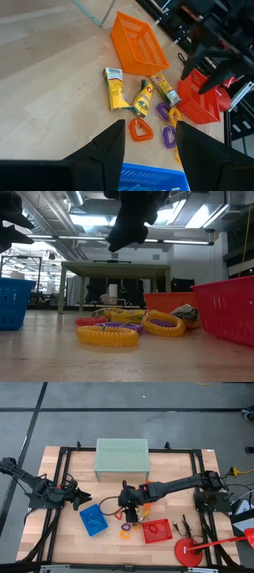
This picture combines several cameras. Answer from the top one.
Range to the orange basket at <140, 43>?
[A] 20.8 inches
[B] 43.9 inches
[A]
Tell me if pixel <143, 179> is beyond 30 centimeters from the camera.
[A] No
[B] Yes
[A]
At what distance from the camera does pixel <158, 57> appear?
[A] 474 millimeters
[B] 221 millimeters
[A]
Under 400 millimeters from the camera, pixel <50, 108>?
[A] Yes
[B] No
[A]
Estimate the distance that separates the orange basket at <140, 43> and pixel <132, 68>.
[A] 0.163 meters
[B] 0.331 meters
[A]
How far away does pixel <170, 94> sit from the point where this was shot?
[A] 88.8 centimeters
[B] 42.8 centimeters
[B]
